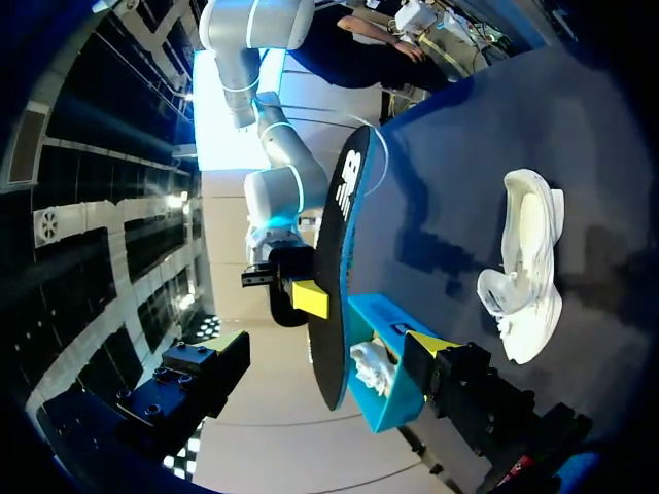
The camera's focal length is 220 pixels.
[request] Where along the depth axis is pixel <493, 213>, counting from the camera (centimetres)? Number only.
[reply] 32.5
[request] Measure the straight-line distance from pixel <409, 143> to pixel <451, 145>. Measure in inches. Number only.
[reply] 7.5
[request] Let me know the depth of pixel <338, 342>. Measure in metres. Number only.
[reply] 0.153
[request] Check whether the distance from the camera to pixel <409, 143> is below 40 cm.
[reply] no
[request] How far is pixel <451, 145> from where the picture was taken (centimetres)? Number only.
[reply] 41.5
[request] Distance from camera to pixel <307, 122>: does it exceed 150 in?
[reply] no
